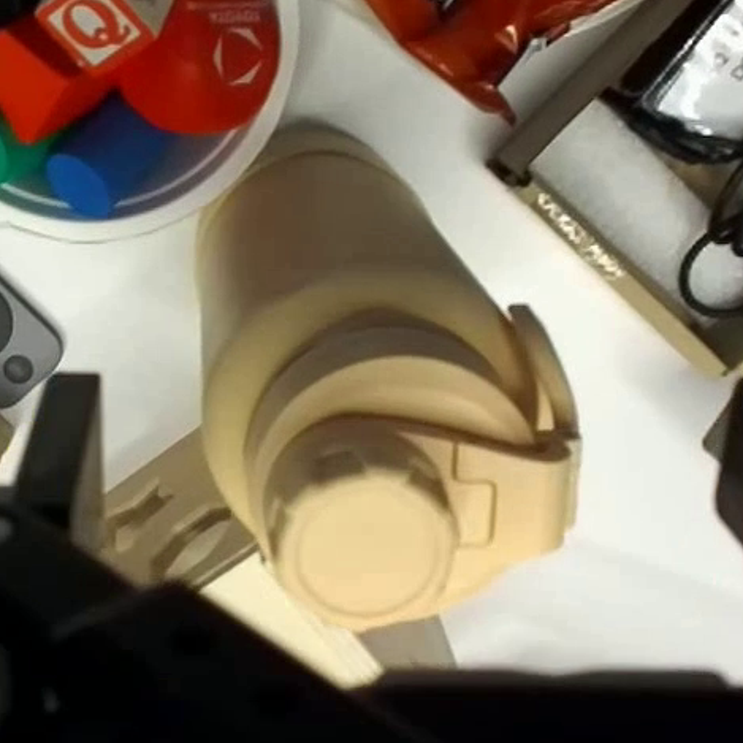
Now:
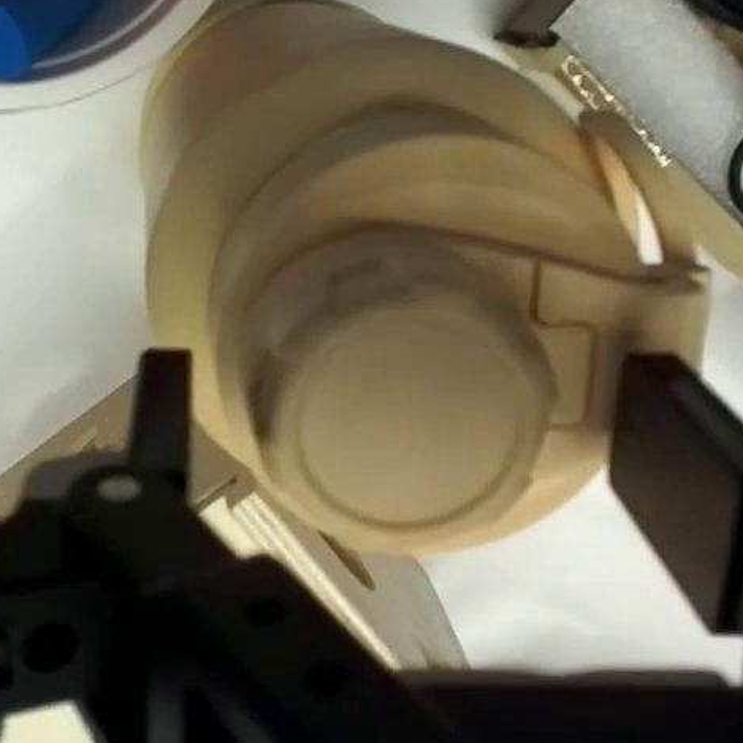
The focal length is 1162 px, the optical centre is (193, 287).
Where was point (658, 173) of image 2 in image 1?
[553, 361]
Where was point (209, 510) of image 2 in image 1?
[249, 561]
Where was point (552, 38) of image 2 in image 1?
[528, 177]
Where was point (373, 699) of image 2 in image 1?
on the gripper
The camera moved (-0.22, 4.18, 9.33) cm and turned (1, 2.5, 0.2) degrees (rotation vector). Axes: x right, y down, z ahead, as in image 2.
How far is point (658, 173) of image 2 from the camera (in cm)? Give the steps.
Same point in image 1: (553, 361)
Lens distortion: small
Without the rotation = (553, 361) rotated by (-1, -2.5, -0.2) degrees = (499, 379)
Parallax in y = 379 − 173 = 206 px
Pixels from centre = 379 − 287 = 92 px
Depth = (focal length × move down − pixels from centre × move ahead) ÷ parallax = (1162 × 4.18 − 92 × 9.33) ÷ 206 = (4857.16 − 858.36) ÷ 206 = 3998.8 ÷ 206 = 19.4 cm
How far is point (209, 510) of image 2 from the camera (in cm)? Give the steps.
Same point in image 1: (249, 561)
Lens distortion: small
Without the rotation = (249, 561) rotated by (-1, -2.5, -0.2) degrees = (199, 582)
Parallax in y = 582 − 510 = 72 px
Pixels from centre = 582 − 287 = 295 px
Depth = (focal length × move down − pixels from centre × move ahead) ÷ parallax = (1162 × 4.18 − 295 × 9.33) ÷ 72 = (4857.16 − 2752.35) ÷ 72 = 2104.81 ÷ 72 = 29.2 cm
